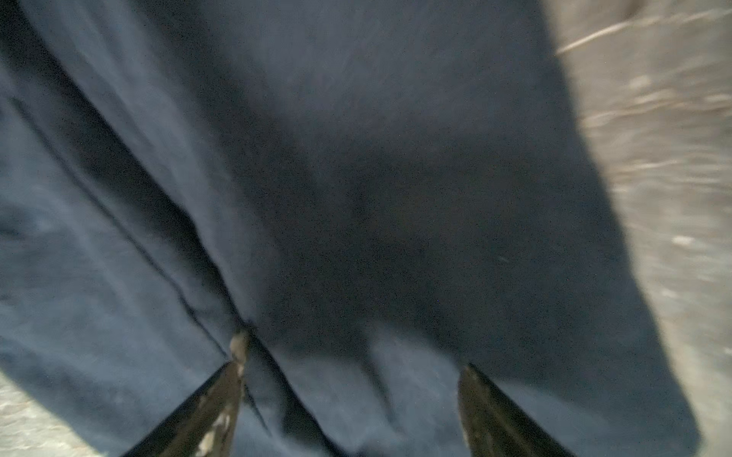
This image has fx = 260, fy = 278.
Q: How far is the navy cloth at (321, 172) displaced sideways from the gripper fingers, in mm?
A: 10 millimetres left, approximately.
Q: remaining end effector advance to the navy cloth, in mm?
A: 25 millimetres more.
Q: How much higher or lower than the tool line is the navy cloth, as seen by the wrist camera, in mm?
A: A correction of 63 millimetres up.
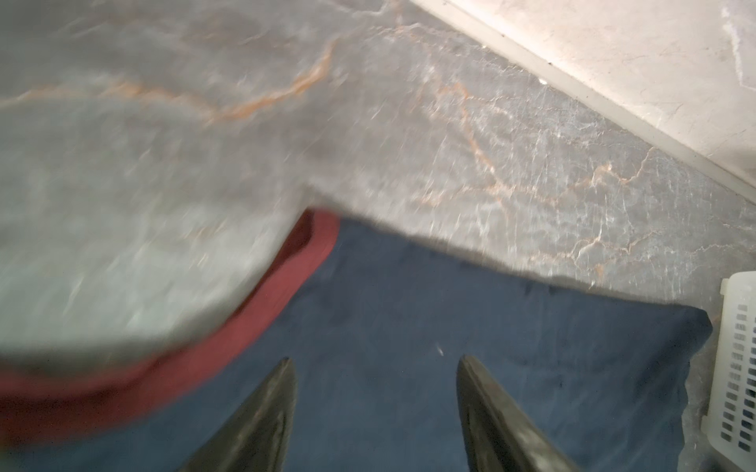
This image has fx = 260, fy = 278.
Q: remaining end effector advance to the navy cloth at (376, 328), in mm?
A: 69 millimetres more.
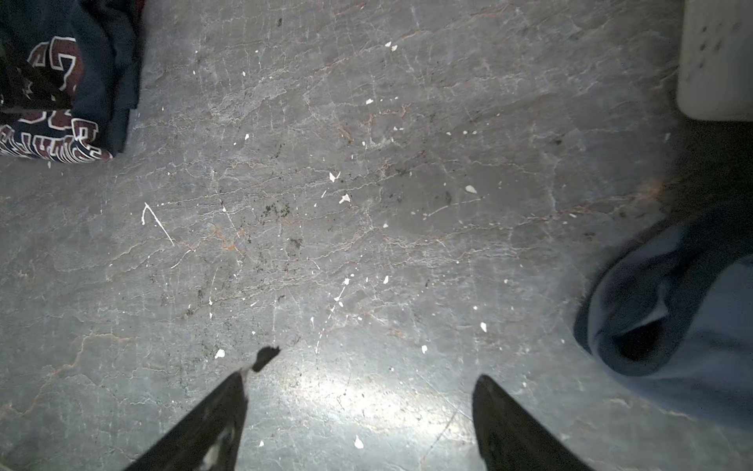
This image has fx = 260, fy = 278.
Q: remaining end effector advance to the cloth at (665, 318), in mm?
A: 62 millimetres more.
